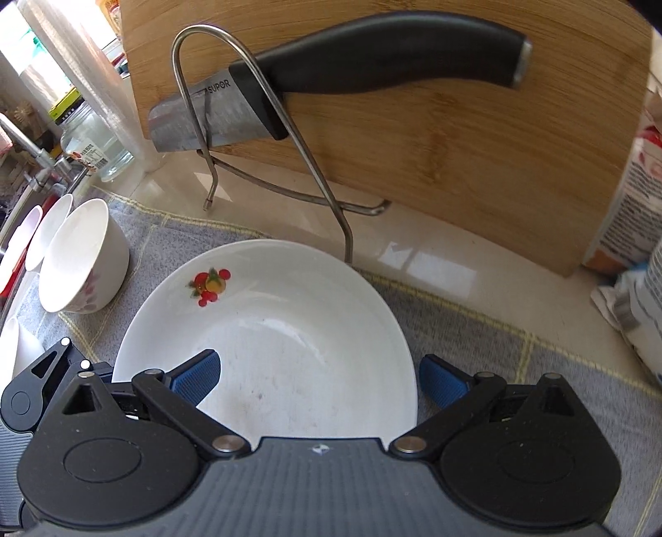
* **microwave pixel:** microwave not found
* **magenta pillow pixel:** magenta pillow not found
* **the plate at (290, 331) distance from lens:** 17.0 centimetres
